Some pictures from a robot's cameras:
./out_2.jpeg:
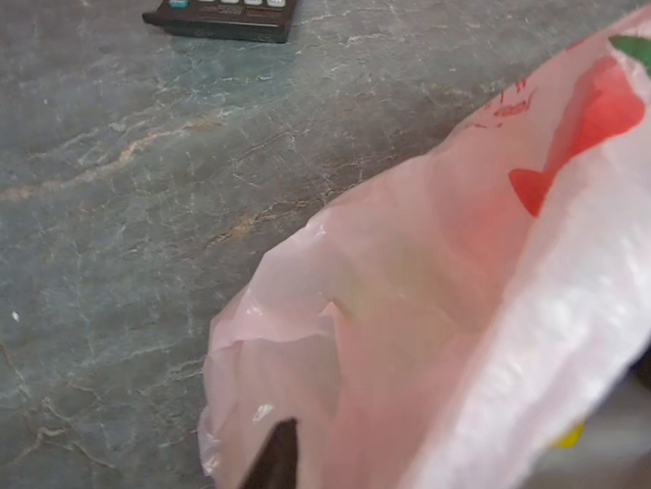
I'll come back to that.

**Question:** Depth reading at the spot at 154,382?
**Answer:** 0.297 m.

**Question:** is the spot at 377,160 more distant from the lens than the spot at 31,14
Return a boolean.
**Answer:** False

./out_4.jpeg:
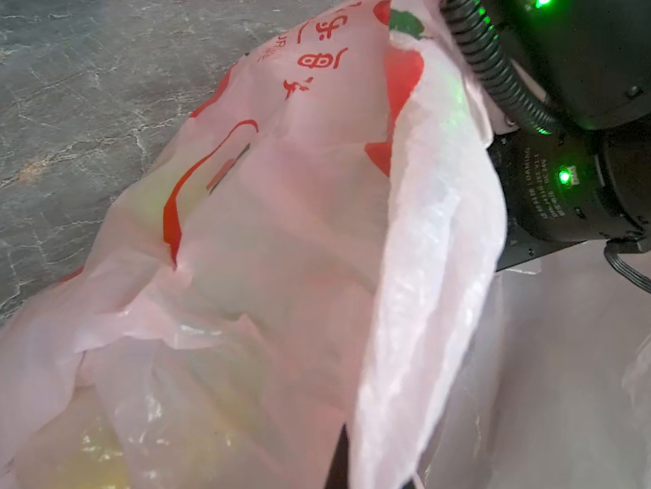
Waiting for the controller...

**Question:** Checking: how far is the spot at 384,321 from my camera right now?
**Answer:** 0.080 m.

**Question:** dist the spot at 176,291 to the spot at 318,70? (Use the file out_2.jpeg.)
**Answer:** 0.214 m.

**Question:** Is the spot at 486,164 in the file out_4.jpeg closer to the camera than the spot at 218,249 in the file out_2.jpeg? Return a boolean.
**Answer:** True

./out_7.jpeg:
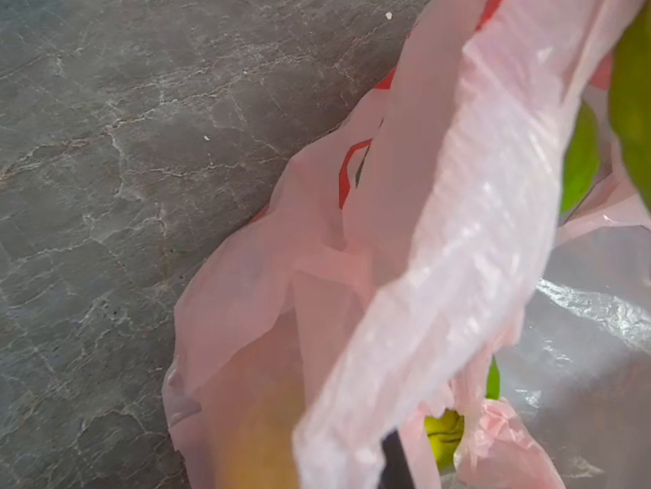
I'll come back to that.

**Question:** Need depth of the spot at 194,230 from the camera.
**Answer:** 0.253 m.

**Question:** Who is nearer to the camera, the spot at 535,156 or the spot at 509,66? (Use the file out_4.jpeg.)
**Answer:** The spot at 509,66.

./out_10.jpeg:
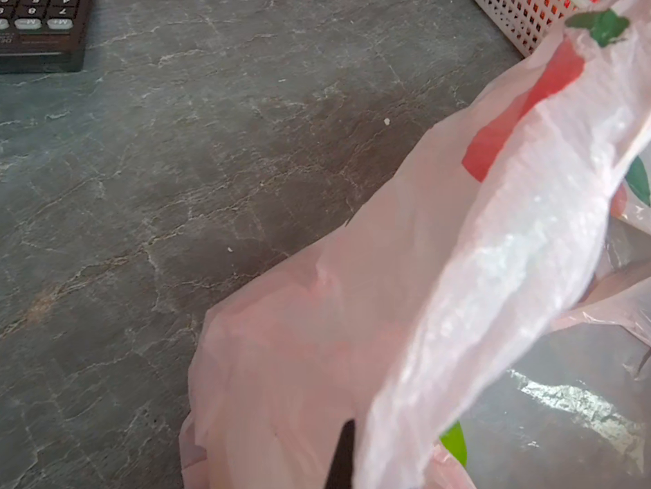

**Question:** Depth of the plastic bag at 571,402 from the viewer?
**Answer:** 0.288 m.

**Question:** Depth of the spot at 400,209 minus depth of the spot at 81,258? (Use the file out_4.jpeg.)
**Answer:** -0.194 m.

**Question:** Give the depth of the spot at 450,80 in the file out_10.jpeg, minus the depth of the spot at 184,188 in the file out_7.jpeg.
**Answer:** 0.168 m.

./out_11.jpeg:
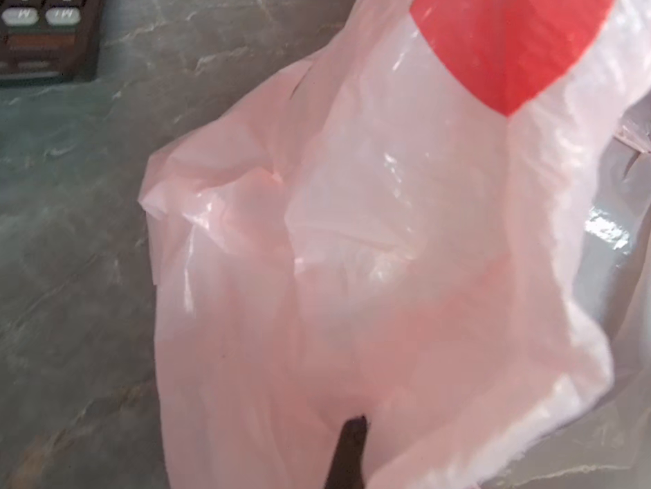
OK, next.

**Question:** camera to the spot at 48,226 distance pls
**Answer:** 0.250 m.

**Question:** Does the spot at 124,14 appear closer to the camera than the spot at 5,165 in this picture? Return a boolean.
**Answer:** False

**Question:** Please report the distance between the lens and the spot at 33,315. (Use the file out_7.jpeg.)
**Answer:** 0.229 m.

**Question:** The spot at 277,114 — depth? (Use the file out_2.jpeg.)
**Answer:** 0.387 m.

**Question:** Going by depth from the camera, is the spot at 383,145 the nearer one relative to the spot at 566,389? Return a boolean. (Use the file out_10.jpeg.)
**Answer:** False

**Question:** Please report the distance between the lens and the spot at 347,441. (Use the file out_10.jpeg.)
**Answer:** 0.089 m.

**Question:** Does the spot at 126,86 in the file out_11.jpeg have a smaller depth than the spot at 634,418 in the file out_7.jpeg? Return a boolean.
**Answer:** False

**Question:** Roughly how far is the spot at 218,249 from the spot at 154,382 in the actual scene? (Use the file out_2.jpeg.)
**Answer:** 0.085 m.

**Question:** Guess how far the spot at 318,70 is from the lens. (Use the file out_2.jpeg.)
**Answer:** 0.409 m.

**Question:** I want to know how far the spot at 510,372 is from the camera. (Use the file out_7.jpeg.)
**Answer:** 0.241 m.

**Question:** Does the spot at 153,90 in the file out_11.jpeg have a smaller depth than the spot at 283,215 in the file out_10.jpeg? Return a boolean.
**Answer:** True

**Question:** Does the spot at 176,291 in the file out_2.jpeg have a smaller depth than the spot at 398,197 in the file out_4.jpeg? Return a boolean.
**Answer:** False

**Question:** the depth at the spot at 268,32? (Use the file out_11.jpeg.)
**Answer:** 0.305 m.

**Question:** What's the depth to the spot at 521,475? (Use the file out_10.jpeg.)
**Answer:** 0.269 m.

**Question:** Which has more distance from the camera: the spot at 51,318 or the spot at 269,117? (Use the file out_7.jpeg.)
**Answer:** The spot at 269,117.

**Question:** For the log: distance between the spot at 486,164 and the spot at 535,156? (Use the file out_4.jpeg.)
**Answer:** 0.092 m.

